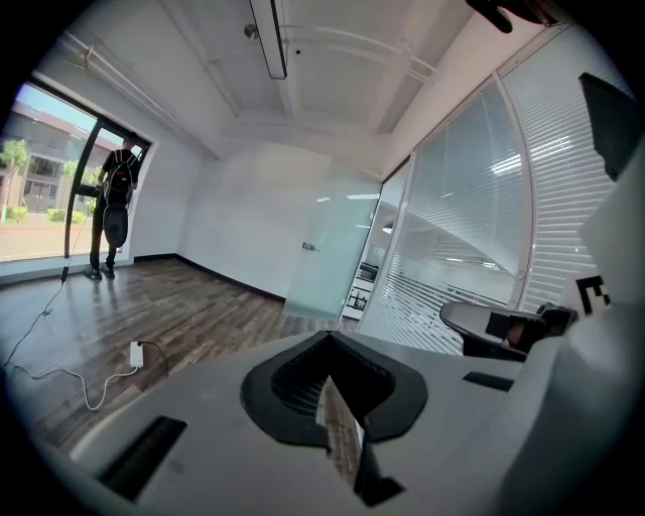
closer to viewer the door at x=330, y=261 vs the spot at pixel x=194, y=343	The spot at pixel x=194, y=343.
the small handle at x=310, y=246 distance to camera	1.99 m.
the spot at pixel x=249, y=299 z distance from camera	2.05 m.
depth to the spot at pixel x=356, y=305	2.57 m.
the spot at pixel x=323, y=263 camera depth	2.08 m.
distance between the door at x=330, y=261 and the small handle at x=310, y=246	0.35 m.
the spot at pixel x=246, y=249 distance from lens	2.25 m.
